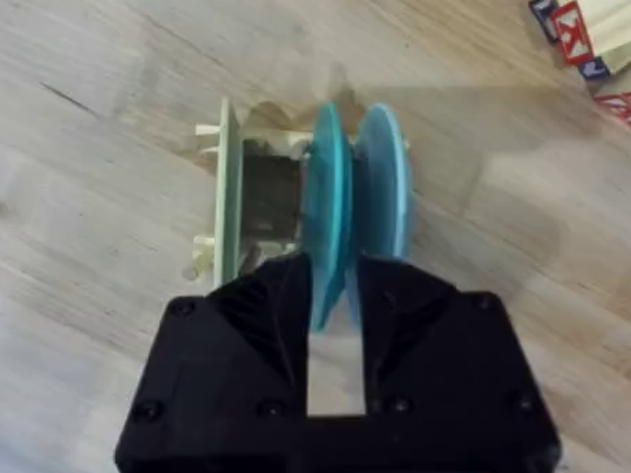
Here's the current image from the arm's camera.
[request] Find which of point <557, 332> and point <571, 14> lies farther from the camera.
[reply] point <557, 332>
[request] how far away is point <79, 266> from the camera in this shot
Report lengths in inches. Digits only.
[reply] 13.0
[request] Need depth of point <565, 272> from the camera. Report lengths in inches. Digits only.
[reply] 12.7
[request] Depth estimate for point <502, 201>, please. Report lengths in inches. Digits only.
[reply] 12.4
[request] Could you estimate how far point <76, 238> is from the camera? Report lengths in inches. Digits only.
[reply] 12.8
